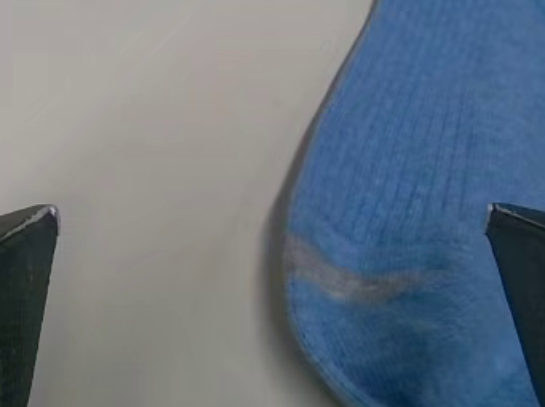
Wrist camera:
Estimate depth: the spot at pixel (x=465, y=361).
That's 0.123 meters.
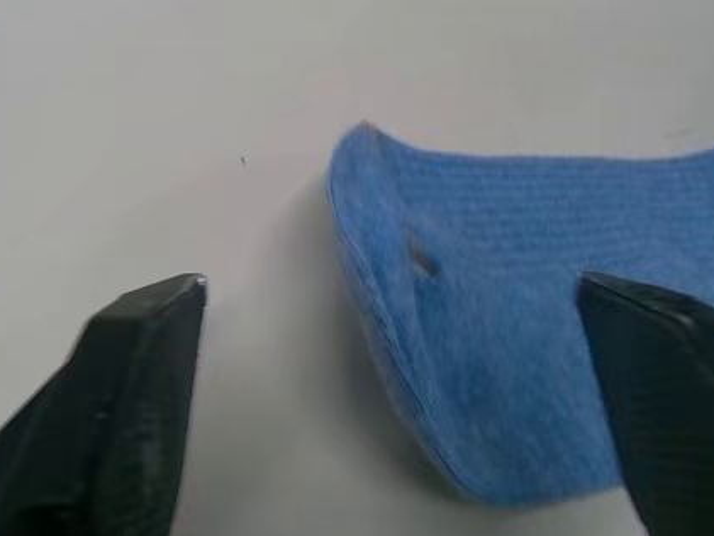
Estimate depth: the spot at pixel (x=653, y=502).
That's 0.077 meters.
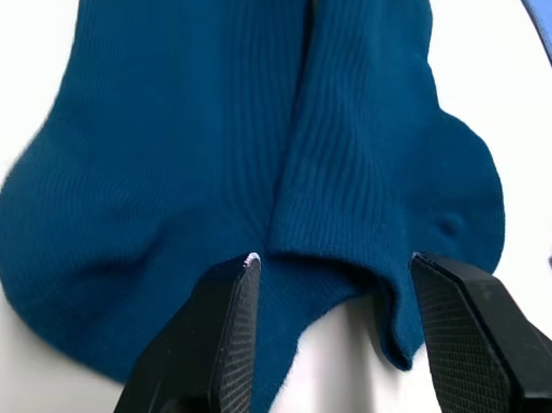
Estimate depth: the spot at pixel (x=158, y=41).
That's 0.120 meters.
